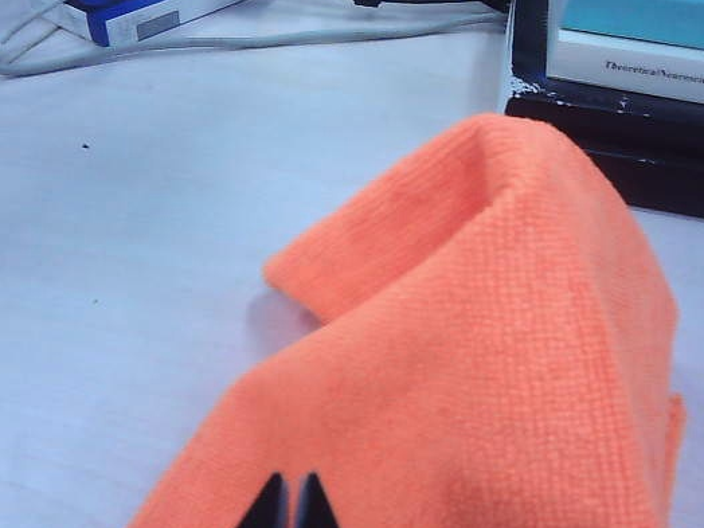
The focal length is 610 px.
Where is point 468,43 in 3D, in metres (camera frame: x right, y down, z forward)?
(0.090, -0.172, 0.471)

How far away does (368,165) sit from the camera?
345mm

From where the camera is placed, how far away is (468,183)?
16.5 cm

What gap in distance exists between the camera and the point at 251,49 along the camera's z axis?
1.459 feet

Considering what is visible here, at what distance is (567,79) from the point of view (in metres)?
0.328

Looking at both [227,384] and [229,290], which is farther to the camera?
[229,290]

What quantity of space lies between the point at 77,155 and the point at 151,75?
9.7cm

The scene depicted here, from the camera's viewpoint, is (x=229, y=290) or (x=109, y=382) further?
(x=229, y=290)

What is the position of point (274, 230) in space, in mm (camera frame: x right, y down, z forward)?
(-38, -17, 300)

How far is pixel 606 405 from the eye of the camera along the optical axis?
128mm

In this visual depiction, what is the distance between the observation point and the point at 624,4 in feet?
1.011

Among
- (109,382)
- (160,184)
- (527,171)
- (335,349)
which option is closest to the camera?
(527,171)

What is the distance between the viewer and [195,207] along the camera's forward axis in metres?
0.309

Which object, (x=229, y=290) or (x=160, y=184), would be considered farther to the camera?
(x=160, y=184)

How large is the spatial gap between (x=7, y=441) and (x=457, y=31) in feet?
1.386

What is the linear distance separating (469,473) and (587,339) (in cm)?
3.8

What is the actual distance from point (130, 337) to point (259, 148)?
14.6cm

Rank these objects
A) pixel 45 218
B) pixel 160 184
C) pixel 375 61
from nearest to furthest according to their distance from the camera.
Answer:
pixel 45 218, pixel 160 184, pixel 375 61

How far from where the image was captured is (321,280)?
8.62 inches

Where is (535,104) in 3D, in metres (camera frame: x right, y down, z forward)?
(0.096, -0.084, 0.318)

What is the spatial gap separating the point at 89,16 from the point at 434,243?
35.3 cm

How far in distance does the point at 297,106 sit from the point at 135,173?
0.377ft

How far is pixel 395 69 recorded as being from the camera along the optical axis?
434 mm
